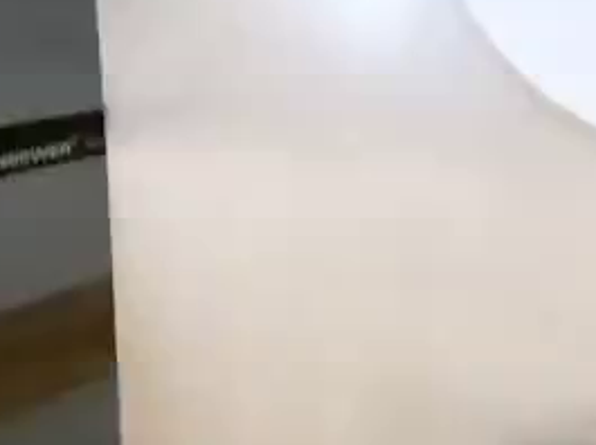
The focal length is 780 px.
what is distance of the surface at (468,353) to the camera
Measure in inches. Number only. 10.6
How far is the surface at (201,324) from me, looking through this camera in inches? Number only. 14.8
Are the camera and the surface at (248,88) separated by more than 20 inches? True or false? false
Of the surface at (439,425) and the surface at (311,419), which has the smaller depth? surface at (439,425)
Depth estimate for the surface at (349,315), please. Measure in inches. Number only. 12.1
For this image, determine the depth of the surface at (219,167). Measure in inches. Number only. 13.3
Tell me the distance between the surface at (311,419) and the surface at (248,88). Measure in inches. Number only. 5.7
